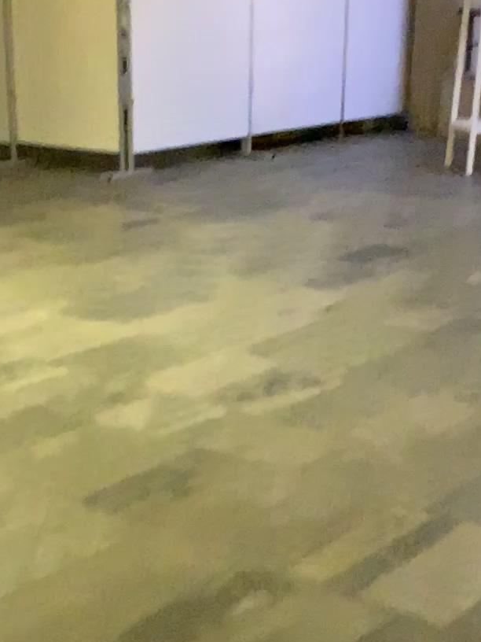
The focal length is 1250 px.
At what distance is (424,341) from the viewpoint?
13.1 ft

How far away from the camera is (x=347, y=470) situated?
9.58 feet

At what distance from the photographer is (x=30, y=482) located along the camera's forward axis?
2.79 m

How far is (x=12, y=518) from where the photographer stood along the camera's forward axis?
260 centimetres

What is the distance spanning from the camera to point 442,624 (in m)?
2.21

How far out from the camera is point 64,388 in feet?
11.4
